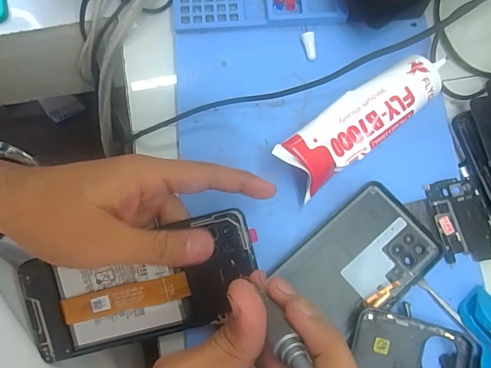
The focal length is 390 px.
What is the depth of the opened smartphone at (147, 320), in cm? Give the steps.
Edges: (28, 317), (256, 258)
True size across the line of sight ≈ 16.0 cm
Apparent size = sqrt((256 - 28)^2 + (317 - 258)^2) = 236 px
Distance from the camera = focal length * true size / apparent size = 390 * 16.0 / 236 = 26.4 cm
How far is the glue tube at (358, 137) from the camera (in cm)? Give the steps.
Edges: (303, 170), (444, 58)
True size across the line of sight ≈ 13.9 cm
Apparent size = sqrt((444 - 303)^2 + (170 - 58)^2) = 180 px
Distance from the camera = focal length * true size / apparent size = 390 * 13.9 / 180 = 30.1 cm
